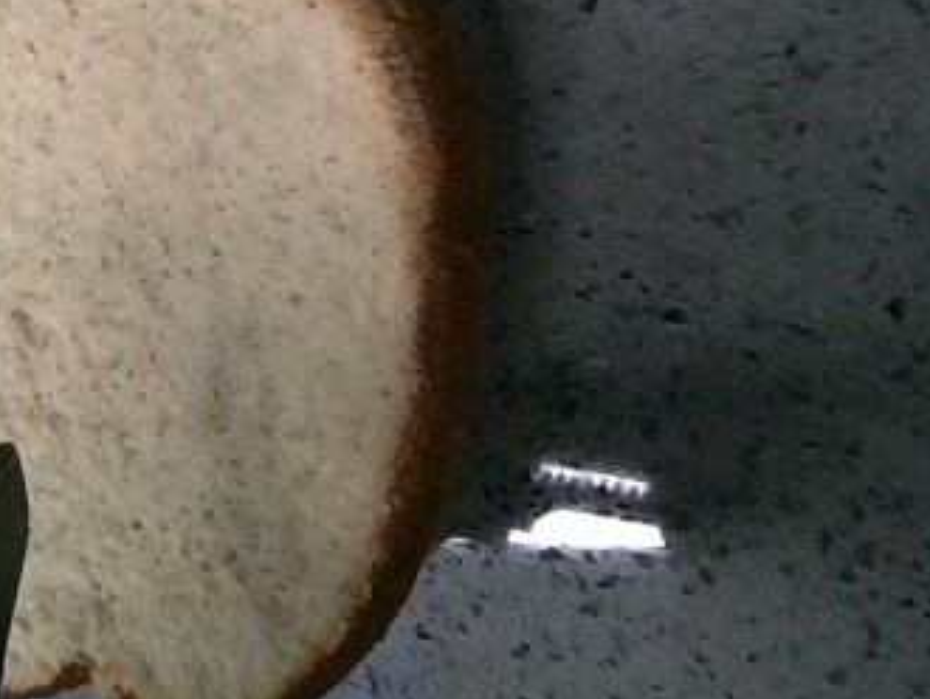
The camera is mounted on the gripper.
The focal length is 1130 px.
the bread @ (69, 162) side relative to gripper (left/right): left
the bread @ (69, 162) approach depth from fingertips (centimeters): 4.4
